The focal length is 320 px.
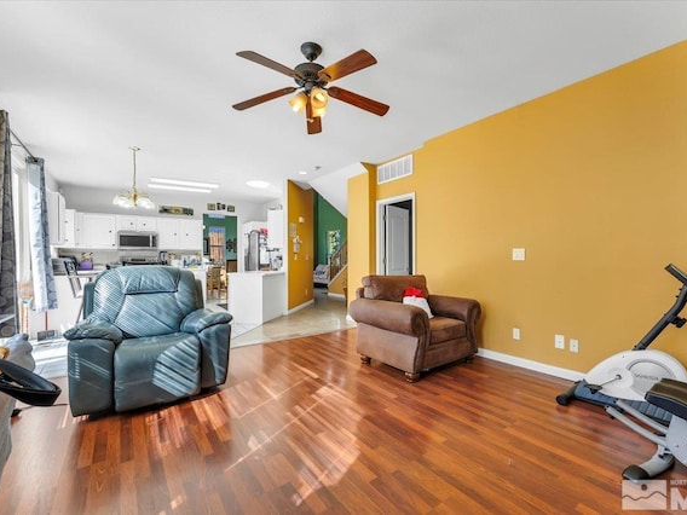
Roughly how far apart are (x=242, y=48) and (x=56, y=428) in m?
2.94

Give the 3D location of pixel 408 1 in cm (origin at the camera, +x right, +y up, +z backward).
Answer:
(40, 156, -193)

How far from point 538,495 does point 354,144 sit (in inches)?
159

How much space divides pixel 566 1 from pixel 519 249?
6.73 ft

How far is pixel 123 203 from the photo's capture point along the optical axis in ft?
18.0

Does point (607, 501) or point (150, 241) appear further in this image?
point (150, 241)

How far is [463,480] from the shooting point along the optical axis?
160 cm

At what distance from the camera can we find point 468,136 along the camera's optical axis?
12.2ft

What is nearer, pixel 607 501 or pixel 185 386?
pixel 607 501

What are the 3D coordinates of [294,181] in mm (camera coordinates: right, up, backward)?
(-976, 1536, -6560)

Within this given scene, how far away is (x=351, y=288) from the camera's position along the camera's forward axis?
5672 millimetres

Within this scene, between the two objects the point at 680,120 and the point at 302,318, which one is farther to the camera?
the point at 302,318

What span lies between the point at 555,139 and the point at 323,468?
3.32 m

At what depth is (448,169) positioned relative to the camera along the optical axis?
3.99 metres

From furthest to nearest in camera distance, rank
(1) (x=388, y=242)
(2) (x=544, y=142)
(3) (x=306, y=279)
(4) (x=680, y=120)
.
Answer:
1. (3) (x=306, y=279)
2. (1) (x=388, y=242)
3. (2) (x=544, y=142)
4. (4) (x=680, y=120)

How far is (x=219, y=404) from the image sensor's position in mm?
2550

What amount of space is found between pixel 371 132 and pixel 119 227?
630cm

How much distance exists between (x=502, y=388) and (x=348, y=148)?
3.50 m

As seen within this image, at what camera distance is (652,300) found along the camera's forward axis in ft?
7.74

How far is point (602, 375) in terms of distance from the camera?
2.27 meters

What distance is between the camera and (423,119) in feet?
11.7

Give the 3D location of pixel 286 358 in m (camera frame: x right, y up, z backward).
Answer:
(-0.64, -1.14, -3.65)

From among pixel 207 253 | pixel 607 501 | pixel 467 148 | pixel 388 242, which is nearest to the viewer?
pixel 607 501
